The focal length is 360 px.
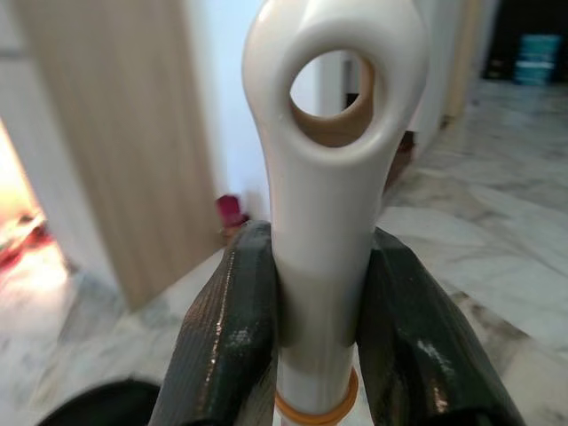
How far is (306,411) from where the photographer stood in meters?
0.095

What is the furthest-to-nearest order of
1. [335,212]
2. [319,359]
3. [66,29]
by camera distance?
[66,29] → [319,359] → [335,212]

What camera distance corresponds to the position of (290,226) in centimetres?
6.7

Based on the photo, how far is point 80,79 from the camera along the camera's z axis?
920 millimetres

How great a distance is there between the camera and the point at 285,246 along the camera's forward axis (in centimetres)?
7.0

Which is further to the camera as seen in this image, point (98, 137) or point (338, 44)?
point (98, 137)

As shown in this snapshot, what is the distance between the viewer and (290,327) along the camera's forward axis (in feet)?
0.260

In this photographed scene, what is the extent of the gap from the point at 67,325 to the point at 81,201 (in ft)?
1.519

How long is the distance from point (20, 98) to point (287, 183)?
1.220 meters

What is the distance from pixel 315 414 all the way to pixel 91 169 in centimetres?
106.7

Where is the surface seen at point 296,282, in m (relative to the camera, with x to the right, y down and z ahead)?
(0.002, 0.014, 0.072)

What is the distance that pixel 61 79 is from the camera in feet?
2.945

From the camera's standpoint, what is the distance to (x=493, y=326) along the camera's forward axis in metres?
1.068

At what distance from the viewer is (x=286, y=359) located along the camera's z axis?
0.086 m

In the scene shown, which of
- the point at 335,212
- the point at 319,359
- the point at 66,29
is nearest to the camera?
the point at 335,212

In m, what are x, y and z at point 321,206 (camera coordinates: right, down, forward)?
(0.006, -0.001, 0.063)

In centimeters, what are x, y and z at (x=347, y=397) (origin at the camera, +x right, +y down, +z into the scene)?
(1.6, 5.1, 9.9)

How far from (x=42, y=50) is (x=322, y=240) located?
1.072m

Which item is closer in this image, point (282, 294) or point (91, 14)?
point (282, 294)

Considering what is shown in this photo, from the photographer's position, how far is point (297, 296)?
2.91 inches

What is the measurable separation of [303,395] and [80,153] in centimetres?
106.0

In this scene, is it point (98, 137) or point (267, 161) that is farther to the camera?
point (98, 137)
